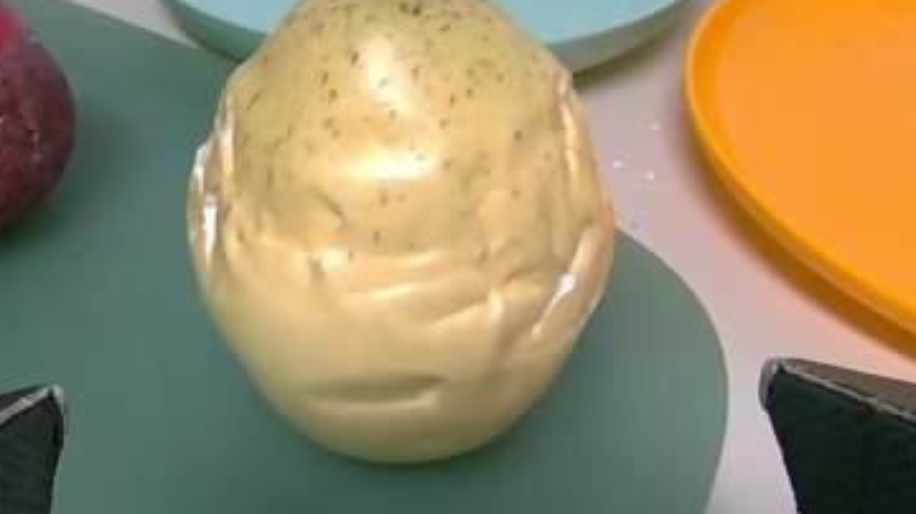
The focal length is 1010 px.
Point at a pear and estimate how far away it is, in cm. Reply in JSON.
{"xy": [398, 212], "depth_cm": 14.0}
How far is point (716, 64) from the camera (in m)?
0.27
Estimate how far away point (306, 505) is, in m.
0.18
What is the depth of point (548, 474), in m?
0.18
